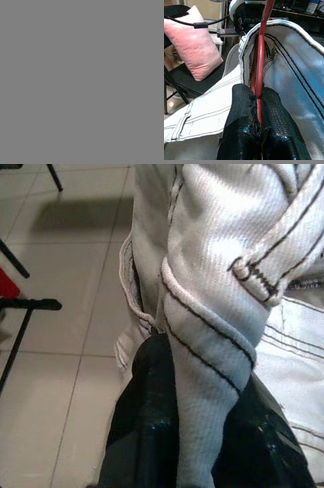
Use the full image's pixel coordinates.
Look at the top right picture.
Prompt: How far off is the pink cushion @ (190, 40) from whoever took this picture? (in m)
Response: It's 0.756 m away.

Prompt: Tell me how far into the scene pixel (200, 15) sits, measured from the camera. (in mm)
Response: The camera is 841 mm from pixel (200, 15).

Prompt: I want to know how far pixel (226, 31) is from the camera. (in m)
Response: It's about 0.230 m away.

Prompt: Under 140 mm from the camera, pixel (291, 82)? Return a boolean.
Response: true

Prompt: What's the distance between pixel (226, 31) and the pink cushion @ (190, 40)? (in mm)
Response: Around 611 mm.

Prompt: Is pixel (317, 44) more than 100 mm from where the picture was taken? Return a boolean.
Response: false

